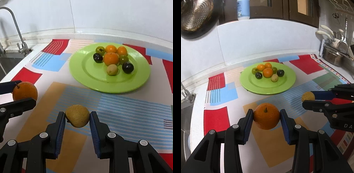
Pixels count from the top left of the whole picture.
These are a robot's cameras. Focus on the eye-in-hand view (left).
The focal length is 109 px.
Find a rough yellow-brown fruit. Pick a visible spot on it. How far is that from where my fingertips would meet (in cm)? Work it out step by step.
Where the fingertips would meet: at (78, 115), depth ≈ 12.9 cm
Rough yellow-brown fruit: at (77, 116), depth ≈ 10.6 cm
Ahead = object depth - fingertip depth = 10.6 - 12.9 = -2.3 cm
Right of the fingertips ≈ -0.1 cm
Down from the fingertips ≈ -0.5 cm
Total distance = √(ahead² + right² + down²) = √((-2.3)² + (-0.1)² + (-0.5)²) = 2.4 cm
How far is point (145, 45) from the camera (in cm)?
30.7
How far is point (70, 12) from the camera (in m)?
0.34
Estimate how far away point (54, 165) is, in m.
0.14
